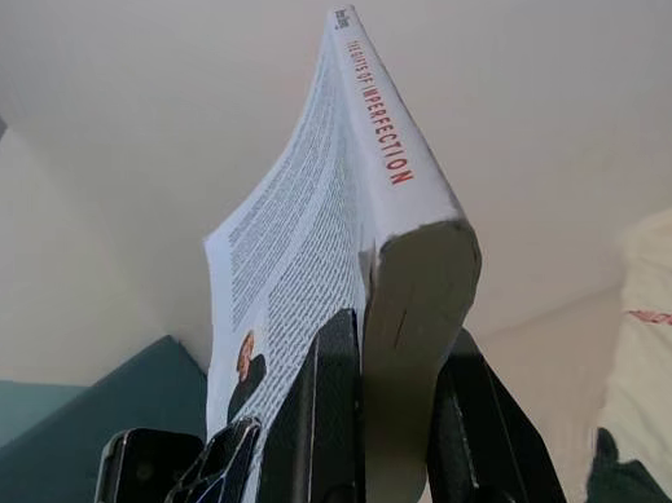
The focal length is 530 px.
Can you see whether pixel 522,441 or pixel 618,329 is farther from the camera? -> pixel 618,329
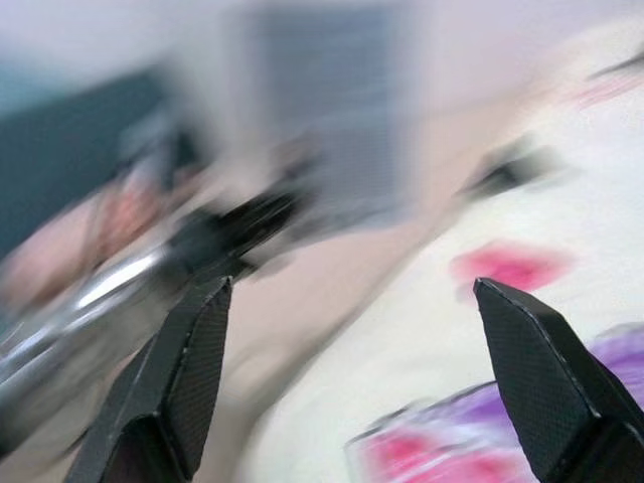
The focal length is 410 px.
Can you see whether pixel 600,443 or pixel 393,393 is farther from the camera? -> pixel 393,393
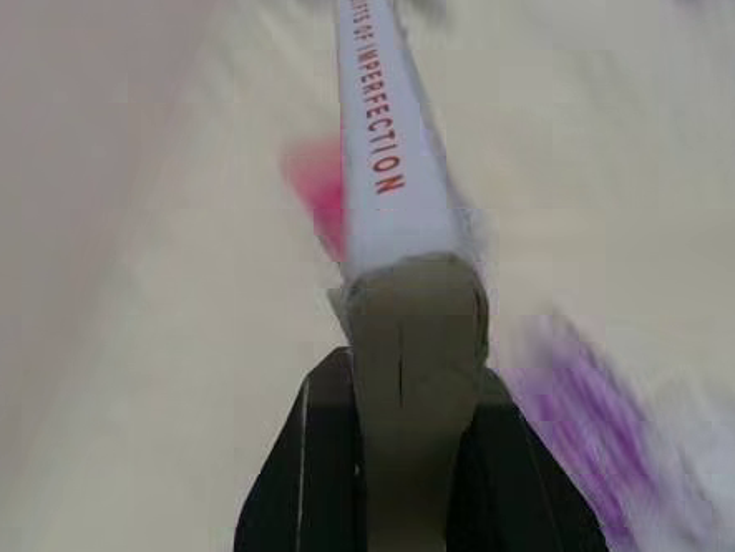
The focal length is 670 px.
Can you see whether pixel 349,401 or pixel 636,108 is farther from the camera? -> pixel 636,108
